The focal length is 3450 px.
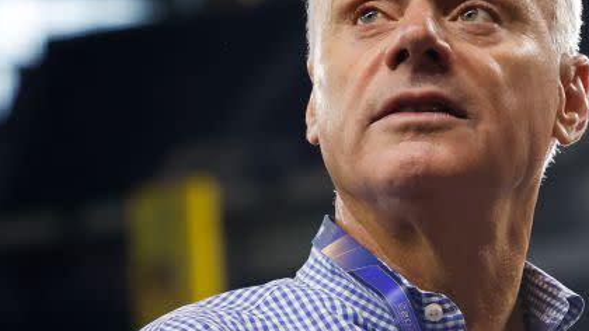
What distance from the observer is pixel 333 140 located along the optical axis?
9.16 feet

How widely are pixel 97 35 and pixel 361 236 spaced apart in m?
16.3

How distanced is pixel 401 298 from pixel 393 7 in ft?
1.11

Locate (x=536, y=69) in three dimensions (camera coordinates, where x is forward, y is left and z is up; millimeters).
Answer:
(2848, -199, 79)

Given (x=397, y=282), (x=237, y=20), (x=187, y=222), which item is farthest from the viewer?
(x=237, y=20)

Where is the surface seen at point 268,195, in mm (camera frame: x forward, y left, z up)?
(18516, 139, -162)

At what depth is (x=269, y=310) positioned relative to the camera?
2.51m

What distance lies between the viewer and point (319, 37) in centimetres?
294

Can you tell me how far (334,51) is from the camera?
9.22 ft

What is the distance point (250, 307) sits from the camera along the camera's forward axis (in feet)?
8.22

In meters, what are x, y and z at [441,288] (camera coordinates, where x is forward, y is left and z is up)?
(2.67, -0.11, -0.10)

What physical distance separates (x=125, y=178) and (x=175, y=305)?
8532 millimetres

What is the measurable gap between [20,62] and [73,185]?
0.76 metres

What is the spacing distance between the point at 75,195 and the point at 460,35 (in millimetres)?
16406

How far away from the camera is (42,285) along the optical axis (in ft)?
61.9

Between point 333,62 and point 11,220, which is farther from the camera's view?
point 11,220

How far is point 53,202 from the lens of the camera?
19068 mm

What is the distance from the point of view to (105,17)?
19.1 m

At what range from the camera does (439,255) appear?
267cm

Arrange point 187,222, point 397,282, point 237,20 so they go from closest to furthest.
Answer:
point 397,282 < point 187,222 < point 237,20

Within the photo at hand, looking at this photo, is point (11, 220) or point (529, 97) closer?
point (529, 97)

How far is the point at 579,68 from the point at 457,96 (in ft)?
1.65

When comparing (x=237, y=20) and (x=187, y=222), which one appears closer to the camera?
(x=187, y=222)
